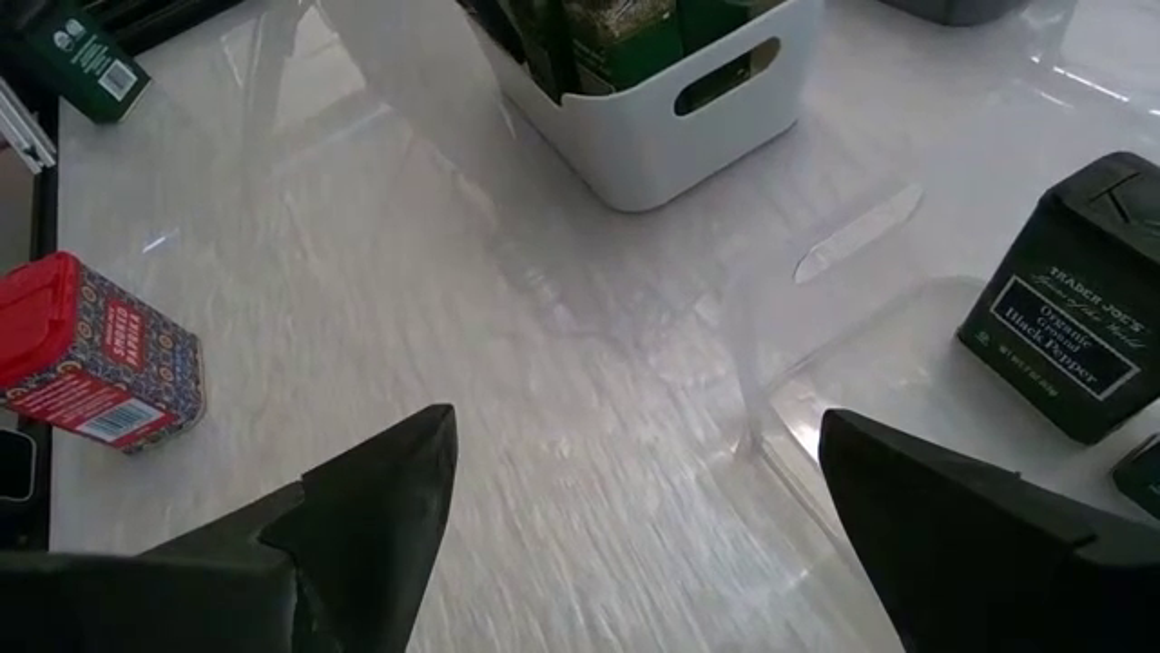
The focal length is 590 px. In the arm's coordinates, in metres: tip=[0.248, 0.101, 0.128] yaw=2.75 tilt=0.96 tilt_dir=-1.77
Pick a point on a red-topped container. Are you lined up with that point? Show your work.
Red-topped container: at (98, 356)
Spot straight below the gripper: (706, 567)
Offset right in the picture ≈ -0.250 m
Offset up in the picture ≈ 0.085 m
Picture right, in the arm's axes = (cos(yaw), sin(yaw)) = (cos(2.75), sin(2.75)) = (-0.924, 0.382)
Picture up, in the arm's axes = (-sin(yaw), cos(yaw)) = (-0.382, -0.924)
Move = offset right × picture right + offset up × picture up = -0.250 × (-0.924, 0.382) + 0.085 × (-0.382, -0.924) = (0.199, -0.174) m
Goal = tip + move = (0.248, 0.101) + (0.199, -0.174) = (0.447, -0.073) m
Distance to move = √(0.199² + (-0.174)²) = 0.264 m
Lined up (within 0.02 m)? 0.264 ≥ 0.02, so no
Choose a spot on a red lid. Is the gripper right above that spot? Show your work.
Red lid: at (38, 287)
Spot straight below the gripper: (706, 567)
Offset right in the picture ≈ -0.273 m
Offset up in the picture ≈ 0.111 m
Picture right, in the arm's axes = (cos(yaw), sin(yaw)) = (cos(2.75), sin(2.75)) = (-0.924, 0.382)
Picture up, in the arm's axes = (-sin(yaw), cos(yaw)) = (-0.382, -0.924)
Move = offset right × picture right + offset up × picture up = -0.273 × (-0.924, 0.382) + 0.111 × (-0.382, -0.924) = (0.210, -0.207) m
Goal = tip + move = (0.248, 0.101) + (0.210, -0.207) = (0.458, -0.106) m
Distance to move = √(0.210² + (-0.207)²) = 0.295 m
Lined up (within 0.02 m)? 0.295 ≥ 0.02, so no
